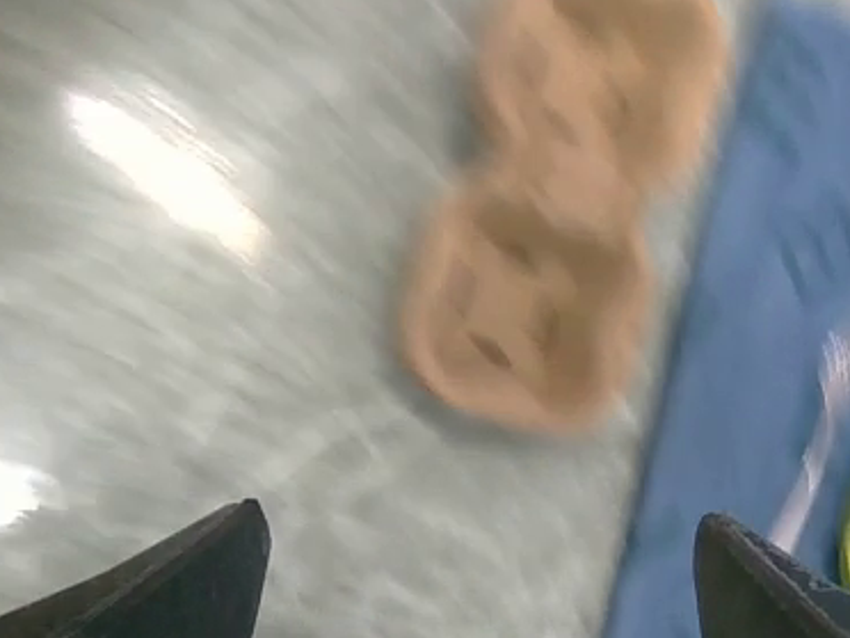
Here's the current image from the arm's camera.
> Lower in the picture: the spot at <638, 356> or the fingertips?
the fingertips
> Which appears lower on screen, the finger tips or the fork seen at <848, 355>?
the finger tips
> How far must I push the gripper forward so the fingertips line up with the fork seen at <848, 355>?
0.282 m
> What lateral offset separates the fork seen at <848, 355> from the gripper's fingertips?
right 0.197 m
